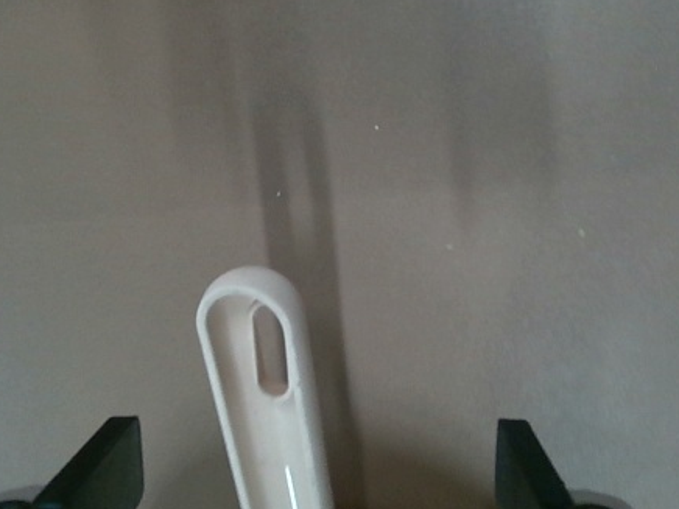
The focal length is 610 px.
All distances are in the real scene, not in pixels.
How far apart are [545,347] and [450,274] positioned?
4.9 cm

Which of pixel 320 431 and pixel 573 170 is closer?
pixel 320 431

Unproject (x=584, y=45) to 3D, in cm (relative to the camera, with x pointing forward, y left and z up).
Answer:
(22.6, -9.5, 8.1)

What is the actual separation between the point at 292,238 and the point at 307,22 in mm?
93

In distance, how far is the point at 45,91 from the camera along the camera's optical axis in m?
0.287

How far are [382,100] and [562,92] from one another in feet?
0.236

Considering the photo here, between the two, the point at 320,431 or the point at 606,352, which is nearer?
the point at 320,431

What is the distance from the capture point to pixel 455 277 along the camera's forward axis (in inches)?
10.01

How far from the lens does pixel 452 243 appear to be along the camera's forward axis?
25.2 centimetres

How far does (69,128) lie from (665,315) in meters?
0.277

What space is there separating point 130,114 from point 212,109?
4.2 cm

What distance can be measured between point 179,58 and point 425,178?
4.82 inches

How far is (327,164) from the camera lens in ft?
0.851

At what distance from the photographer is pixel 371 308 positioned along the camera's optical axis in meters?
0.266

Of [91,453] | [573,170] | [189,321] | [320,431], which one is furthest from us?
[189,321]

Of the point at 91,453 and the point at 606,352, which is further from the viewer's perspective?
the point at 606,352

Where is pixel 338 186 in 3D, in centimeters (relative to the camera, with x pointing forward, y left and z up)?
(26.0, 0.0, 3.0)

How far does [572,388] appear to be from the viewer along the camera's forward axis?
0.821 ft

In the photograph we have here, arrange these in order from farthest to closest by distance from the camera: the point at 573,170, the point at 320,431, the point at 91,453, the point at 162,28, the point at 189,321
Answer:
the point at 189,321, the point at 162,28, the point at 573,170, the point at 320,431, the point at 91,453

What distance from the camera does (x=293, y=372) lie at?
0.599 feet

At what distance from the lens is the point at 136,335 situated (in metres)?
0.298

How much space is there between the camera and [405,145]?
25.0cm

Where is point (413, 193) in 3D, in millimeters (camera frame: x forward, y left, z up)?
(253, -31, 26)
